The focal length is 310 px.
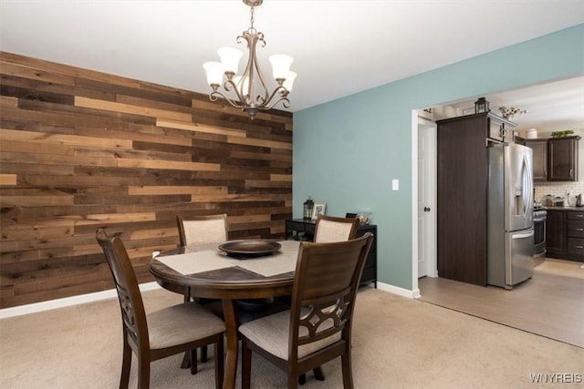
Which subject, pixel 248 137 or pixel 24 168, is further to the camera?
pixel 248 137

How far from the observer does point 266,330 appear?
156 centimetres

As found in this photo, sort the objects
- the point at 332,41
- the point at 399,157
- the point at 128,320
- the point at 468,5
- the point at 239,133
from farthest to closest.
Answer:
1. the point at 239,133
2. the point at 399,157
3. the point at 332,41
4. the point at 468,5
5. the point at 128,320

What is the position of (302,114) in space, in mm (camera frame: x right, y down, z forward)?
(158, -1213, 4734)

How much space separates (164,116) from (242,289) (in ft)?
9.37

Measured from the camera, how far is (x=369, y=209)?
151 inches

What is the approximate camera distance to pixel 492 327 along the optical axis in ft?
8.58

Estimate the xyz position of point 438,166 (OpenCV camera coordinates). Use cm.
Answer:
(196, -38, 420)

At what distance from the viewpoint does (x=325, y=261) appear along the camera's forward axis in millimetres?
1358

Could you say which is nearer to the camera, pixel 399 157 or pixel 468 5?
pixel 468 5

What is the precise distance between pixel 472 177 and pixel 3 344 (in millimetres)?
4793

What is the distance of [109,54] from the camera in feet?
9.29

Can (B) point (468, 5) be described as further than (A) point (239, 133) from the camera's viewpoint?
No

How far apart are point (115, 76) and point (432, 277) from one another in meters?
4.50

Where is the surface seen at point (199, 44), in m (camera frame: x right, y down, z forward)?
(-0.78, -1.27, 2.64)

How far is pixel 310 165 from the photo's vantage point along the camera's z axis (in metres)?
4.61

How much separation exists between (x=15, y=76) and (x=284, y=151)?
312 cm

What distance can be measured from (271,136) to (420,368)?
3.48 meters

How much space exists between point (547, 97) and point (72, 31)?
5291 millimetres

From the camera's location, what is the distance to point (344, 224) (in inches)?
93.7

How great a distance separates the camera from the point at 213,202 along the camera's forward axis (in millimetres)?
4023

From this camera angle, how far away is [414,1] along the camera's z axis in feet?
6.68

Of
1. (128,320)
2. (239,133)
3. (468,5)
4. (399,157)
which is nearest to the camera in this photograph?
(128,320)
